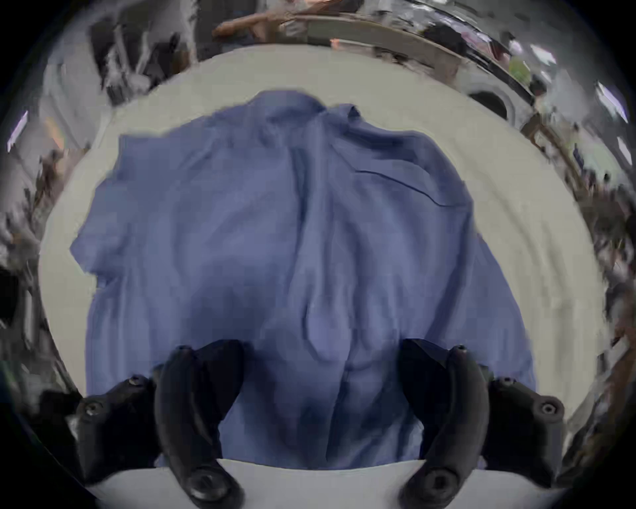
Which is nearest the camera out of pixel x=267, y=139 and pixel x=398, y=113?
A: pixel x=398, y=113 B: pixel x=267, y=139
B
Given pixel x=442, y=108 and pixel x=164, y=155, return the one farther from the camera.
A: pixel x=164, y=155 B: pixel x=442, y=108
B
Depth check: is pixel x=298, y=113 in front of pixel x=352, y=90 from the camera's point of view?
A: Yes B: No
A
